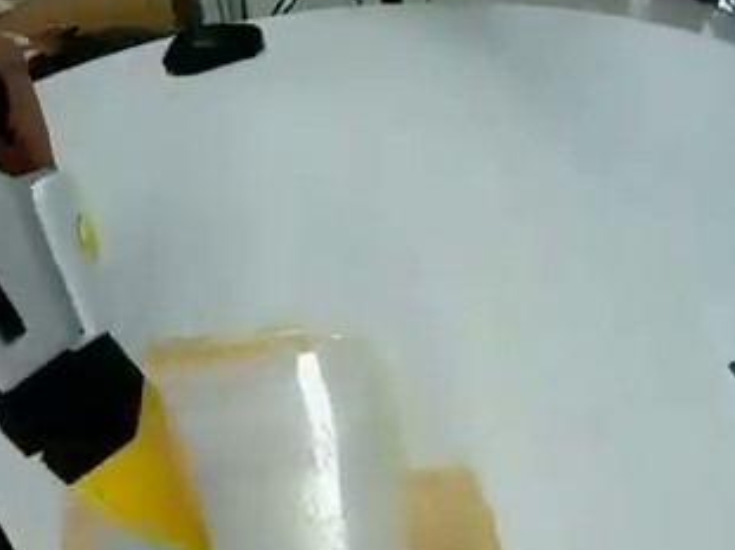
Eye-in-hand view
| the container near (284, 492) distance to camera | 20.6 centimetres |
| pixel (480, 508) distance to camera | 20.1 centimetres |
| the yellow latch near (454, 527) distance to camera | 19.6 centimetres |
